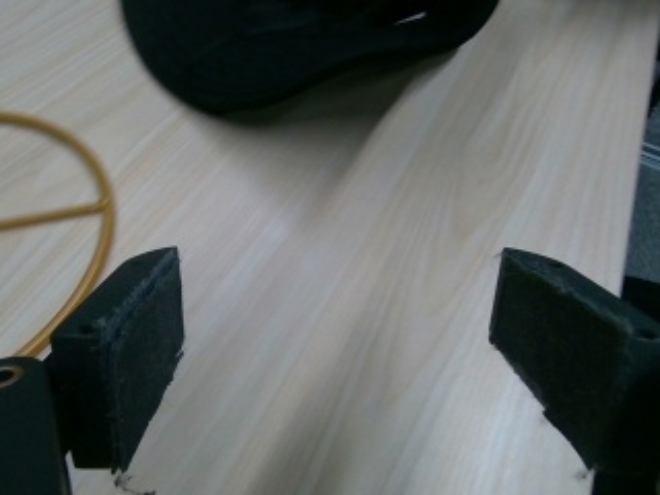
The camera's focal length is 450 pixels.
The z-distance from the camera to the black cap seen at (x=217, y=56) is twenty-five centimetres.
